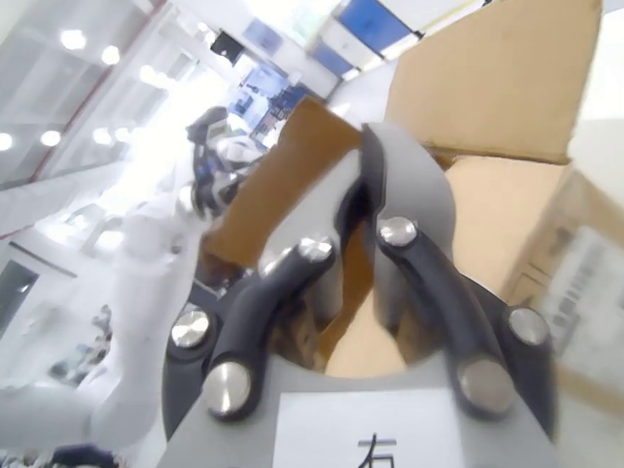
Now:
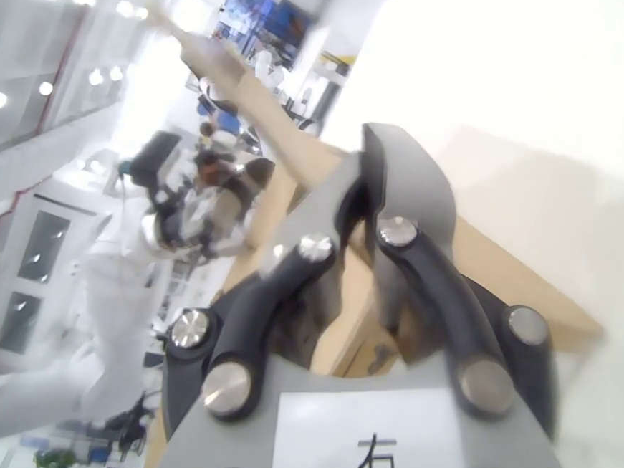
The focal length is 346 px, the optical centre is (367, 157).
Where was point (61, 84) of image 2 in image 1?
[68, 136]
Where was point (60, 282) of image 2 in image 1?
[11, 342]
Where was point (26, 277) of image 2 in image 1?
out of view
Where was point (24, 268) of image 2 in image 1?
out of view
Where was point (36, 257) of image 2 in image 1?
out of view
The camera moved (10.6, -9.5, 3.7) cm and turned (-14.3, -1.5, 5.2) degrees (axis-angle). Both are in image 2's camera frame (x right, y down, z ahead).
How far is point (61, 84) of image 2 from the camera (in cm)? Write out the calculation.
Same point in image 1: (68, 136)
Lens distortion: too large to triangulate
Estimated depth: about 539.7 cm
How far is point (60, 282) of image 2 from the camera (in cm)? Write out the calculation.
Same point in image 1: (11, 342)
Lens distortion: too large to triangulate
Estimated depth: about 559.8 cm
